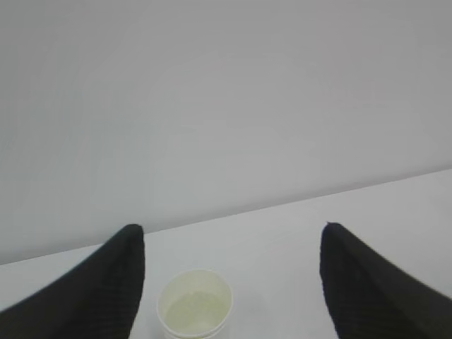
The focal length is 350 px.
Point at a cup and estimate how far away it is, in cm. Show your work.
Location: (195, 306)
Edges: (157, 304), (232, 304)
Size in the image = 232 − 157 = 75 px
Physical size ≈ 7.0 cm
Distance = focal length × physical size / size in the image = 350 × 7.0 / 75 = 32.7 cm
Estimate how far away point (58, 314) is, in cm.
6.9
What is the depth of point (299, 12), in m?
0.454
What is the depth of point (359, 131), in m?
0.592
